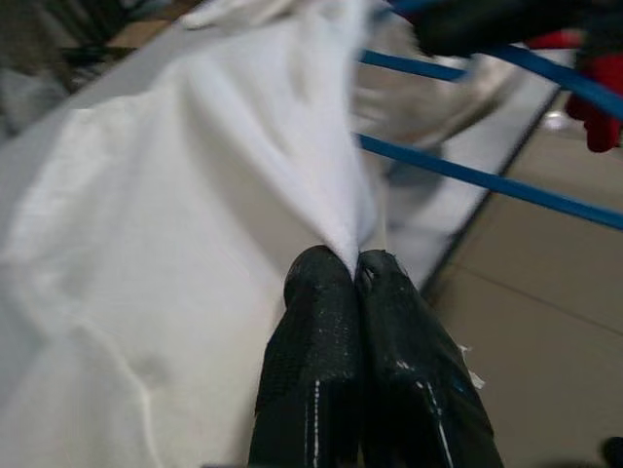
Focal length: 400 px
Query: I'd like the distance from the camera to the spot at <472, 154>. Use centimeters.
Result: approx. 27.2 centimetres
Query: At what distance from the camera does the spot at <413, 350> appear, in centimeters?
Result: approx. 6.0 centimetres
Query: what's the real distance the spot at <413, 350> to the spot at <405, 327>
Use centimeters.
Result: approx. 0.5 centimetres
